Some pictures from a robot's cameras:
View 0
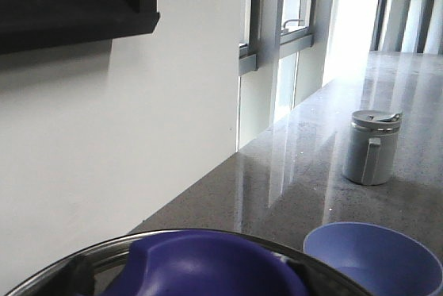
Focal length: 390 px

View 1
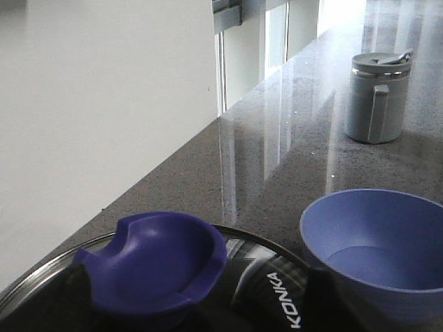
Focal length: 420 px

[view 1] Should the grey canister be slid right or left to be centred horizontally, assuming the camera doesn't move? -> left
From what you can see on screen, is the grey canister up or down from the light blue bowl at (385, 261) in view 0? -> up
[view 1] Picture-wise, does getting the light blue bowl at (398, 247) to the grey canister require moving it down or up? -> up
